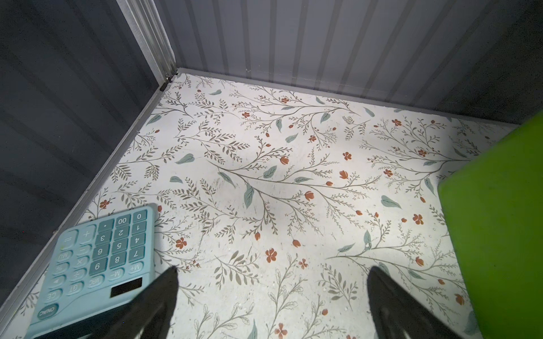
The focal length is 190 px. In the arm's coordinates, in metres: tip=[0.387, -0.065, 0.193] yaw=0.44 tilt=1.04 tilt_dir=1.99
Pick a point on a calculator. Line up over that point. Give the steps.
Calculator: pixel (97, 263)
Going straight down, the gripper lands at: (265, 293)
Error right in the image ≈ -0.206 m
Error up in the image ≈ 0.030 m
Image right, in the arm's axes = (cos(yaw), sin(yaw)) = (cos(0.44), sin(0.44)) = (0.905, 0.426)
Image up, in the arm's axes = (-sin(yaw), cos(yaw)) = (-0.426, 0.905)
Move = error right × image right + error up × image up = -0.206 × (0.905, 0.426) + 0.030 × (-0.426, 0.905) = (-0.199, -0.061) m
New position = tip + move = (0.387, -0.065) + (-0.199, -0.061) = (0.188, -0.126) m
Length of the move = √((-0.199)² + (-0.061)²) = 0.208 m
Lined up already (within 0.02 m)? 0.208 ≥ 0.02, so no
